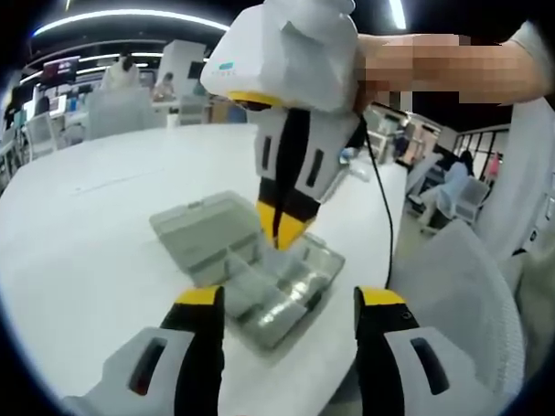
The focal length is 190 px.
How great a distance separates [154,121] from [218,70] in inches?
53.97

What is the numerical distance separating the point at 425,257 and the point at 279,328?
0.259 meters

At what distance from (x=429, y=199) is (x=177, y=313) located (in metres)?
2.955

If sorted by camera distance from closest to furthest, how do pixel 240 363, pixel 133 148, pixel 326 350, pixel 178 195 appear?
pixel 240 363 < pixel 326 350 < pixel 178 195 < pixel 133 148

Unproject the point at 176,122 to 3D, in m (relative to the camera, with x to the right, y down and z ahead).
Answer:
(-0.550, -0.457, 0.868)

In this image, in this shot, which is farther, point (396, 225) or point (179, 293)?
point (396, 225)

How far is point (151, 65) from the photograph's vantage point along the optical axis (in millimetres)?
2557

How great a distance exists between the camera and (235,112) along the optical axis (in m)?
1.489

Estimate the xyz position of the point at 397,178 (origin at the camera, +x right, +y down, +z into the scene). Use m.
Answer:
(0.701, -0.171, 0.977)

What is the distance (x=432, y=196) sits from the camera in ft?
6.705

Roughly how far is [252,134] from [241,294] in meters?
1.004

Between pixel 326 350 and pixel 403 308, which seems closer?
pixel 403 308

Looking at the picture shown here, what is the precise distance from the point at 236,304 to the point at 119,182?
41.6 cm

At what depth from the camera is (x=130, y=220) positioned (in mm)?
272

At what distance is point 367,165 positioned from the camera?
1.022 m

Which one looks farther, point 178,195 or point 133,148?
point 133,148

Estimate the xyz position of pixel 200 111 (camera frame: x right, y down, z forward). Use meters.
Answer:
(-1.228, -1.520, 2.628)

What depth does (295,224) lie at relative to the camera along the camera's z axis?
6.01 inches

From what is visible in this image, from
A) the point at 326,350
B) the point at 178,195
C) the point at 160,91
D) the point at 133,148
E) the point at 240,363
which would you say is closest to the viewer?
the point at 240,363

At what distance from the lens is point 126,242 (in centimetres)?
23.1

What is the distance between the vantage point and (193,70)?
297.2 centimetres

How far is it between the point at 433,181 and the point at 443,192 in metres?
0.277

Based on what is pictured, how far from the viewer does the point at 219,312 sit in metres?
0.084
